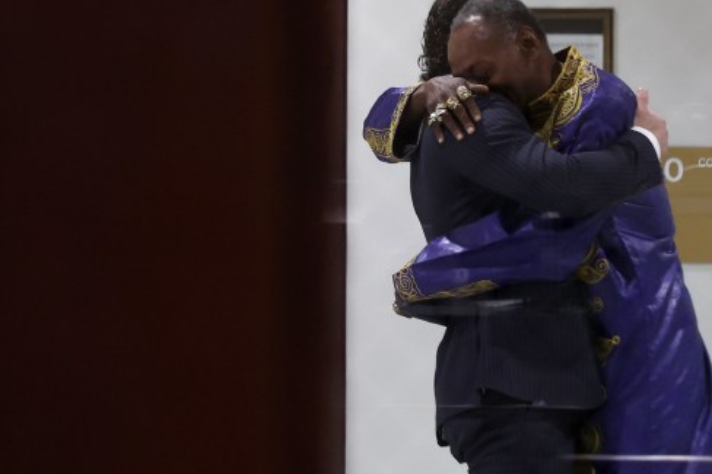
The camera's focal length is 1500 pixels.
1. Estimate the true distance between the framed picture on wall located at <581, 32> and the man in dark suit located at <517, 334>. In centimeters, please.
78.5 cm
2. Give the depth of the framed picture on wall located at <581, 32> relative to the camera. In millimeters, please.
3808 mm
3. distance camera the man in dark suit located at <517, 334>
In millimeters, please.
3742 mm
